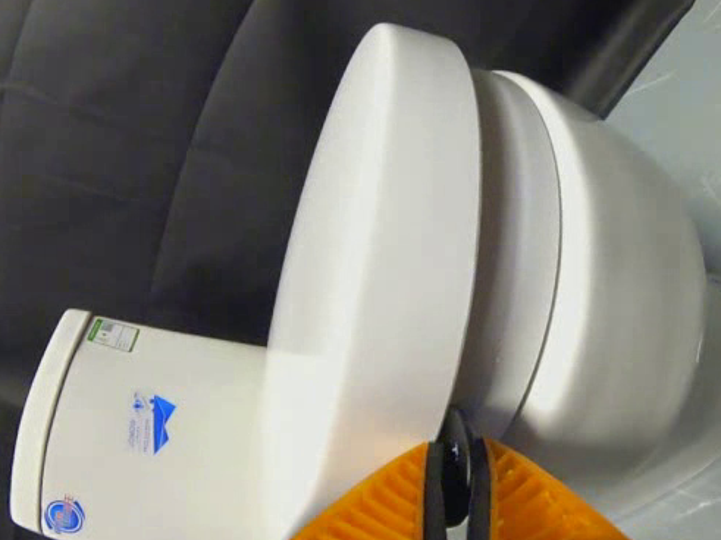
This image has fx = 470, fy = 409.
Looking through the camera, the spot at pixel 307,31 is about 0.625 metres away.
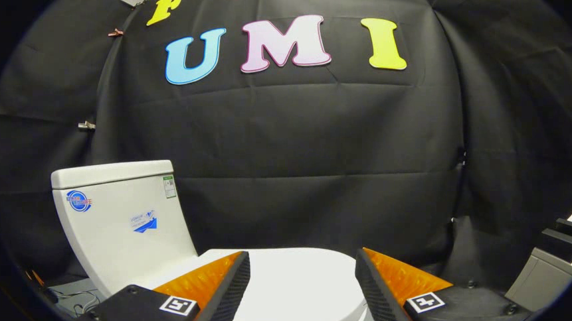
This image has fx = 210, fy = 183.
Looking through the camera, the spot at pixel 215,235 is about 0.861 metres away.
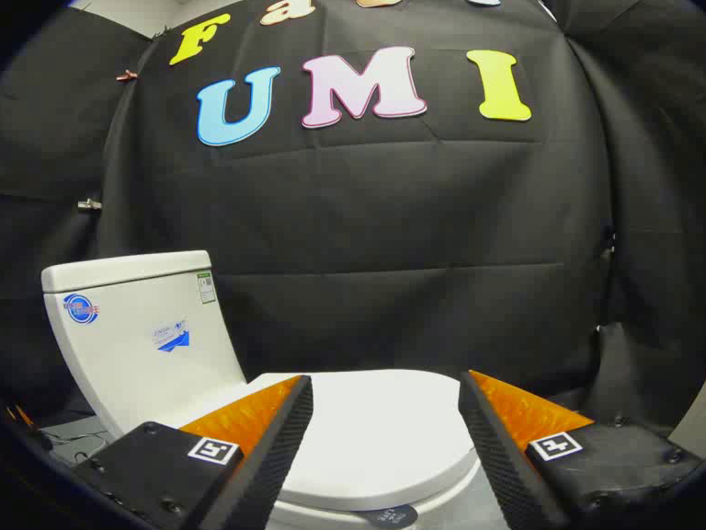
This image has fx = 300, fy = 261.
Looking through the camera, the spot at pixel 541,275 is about 0.709 metres away.
